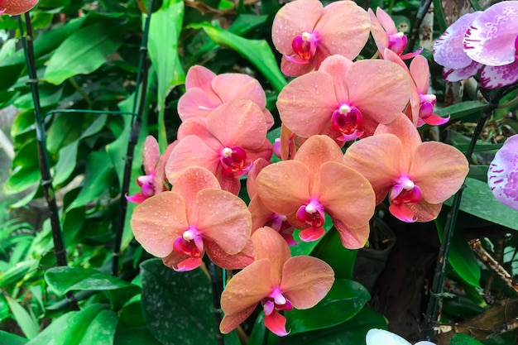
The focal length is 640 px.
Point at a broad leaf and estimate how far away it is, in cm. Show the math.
Location: (82, 53)
Edges: (43, 78), (117, 31)
Apparent span = sqrt((117 - 43)**2 + (78 - 31)**2) = 88 px
True span ~ 11.2 cm
Depth = focal length * true span / apparent span = 640 * 11.2 / 88 = 81.5 cm
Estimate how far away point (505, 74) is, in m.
0.428
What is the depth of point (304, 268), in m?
0.424
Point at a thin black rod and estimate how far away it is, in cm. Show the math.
Location: (43, 149)
Edges: (26, 12), (73, 308)
Apparent span = sqrt((73 - 26)**2 + (308 - 12)**2) = 300 px
True span ~ 28.2 cm
Depth = focal length * true span / apparent span = 640 * 28.2 / 300 = 60.2 cm
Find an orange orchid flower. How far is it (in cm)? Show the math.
Location: (408, 170)
Edges: (353, 143), (453, 193)
Apparent span = sqrt((453 - 353)**2 + (193 - 143)**2) = 112 px
True span ~ 7.2 cm
Depth = focal length * true span / apparent span = 640 * 7.2 / 112 = 41.1 cm
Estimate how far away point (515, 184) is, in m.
0.397
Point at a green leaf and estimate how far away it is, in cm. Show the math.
Location: (248, 52)
Edges: (191, 24), (286, 83)
Apparent span = sqrt((286 - 191)**2 + (83 - 24)**2) = 112 px
True span ~ 12.4 cm
Depth = focal length * true span / apparent span = 640 * 12.4 / 112 = 70.9 cm
